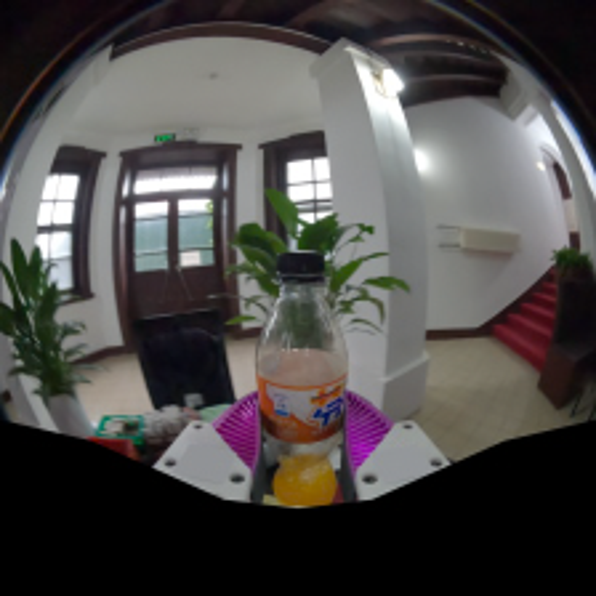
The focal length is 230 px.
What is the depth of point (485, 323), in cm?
253.0
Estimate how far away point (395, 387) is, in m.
1.202
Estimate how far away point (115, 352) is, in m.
2.548
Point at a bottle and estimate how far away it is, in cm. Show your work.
Position in the image: (301, 349)
Edges: (256, 355), (347, 355)
Span in the image = 347 − 256 = 91 px
True span ≈ 4.4 cm
Distance = focal length × true span / span in the image = 230 × 4.4 / 91 = 11.1 cm
